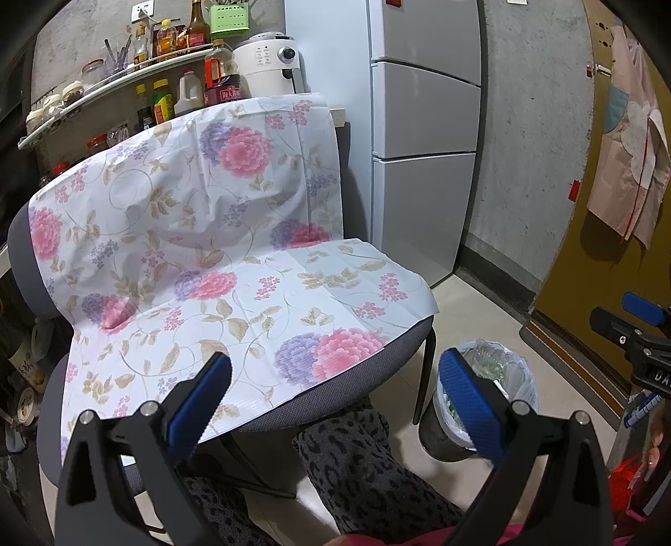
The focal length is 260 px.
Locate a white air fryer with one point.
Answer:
[268,63]

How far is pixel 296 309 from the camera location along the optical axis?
1.393 feet

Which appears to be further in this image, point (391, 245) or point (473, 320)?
point (473, 320)

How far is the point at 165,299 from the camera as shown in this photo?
479mm

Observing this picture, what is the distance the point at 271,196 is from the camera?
1.704 feet

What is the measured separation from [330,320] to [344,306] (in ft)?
0.120

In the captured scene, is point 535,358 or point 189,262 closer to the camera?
point 189,262

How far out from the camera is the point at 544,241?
763mm

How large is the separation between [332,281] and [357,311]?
9.4 cm

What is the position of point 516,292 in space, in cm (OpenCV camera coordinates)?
(82.2, 4.1, 96.0)

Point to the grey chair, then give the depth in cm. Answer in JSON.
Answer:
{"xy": [335, 398], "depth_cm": 31.3}

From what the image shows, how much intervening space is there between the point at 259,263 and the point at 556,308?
1.086m

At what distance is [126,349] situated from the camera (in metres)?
0.359

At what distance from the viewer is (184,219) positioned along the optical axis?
0.444 m

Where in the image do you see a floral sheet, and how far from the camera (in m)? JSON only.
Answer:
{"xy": [201, 251], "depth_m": 0.504}

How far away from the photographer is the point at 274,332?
38.7 cm

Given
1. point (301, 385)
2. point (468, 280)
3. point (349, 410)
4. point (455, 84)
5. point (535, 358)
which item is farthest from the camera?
point (468, 280)

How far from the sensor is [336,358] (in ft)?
1.123

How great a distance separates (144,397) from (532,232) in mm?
1249

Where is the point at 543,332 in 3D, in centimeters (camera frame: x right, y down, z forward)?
(91.9, 21.3, 84.9)
